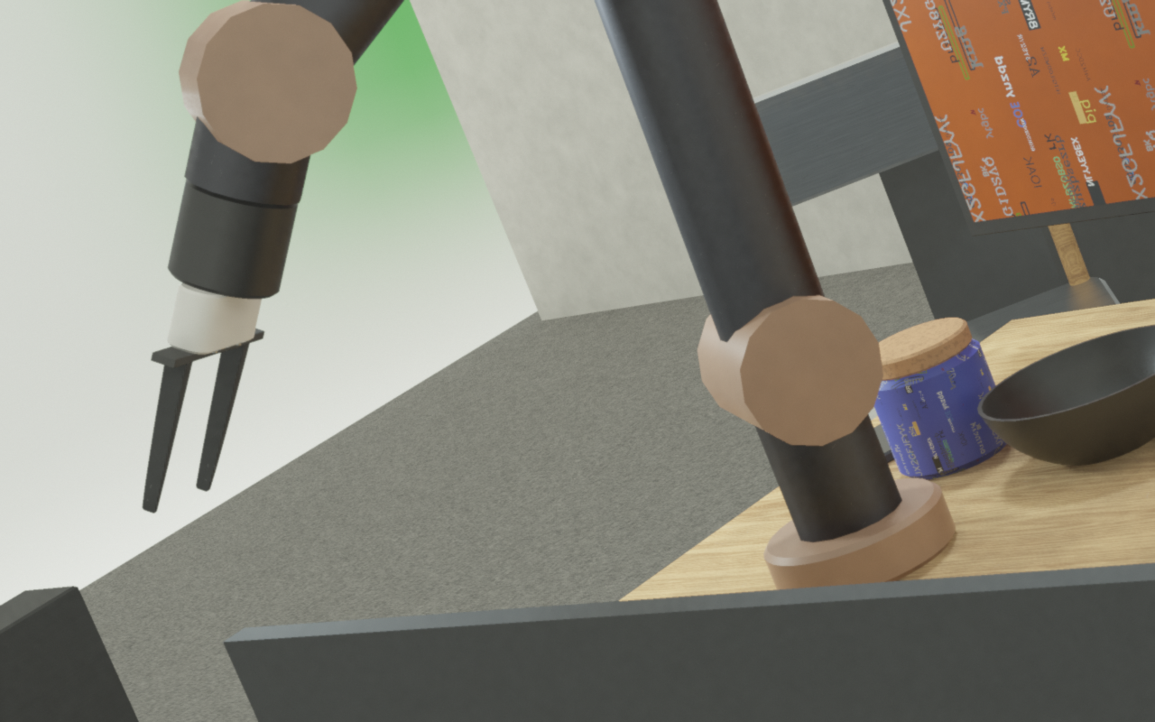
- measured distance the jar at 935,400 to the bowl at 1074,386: 0.10 metres
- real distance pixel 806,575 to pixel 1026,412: 0.24 metres
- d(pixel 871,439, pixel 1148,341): 0.24 metres
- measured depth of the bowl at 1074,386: 2.28 metres
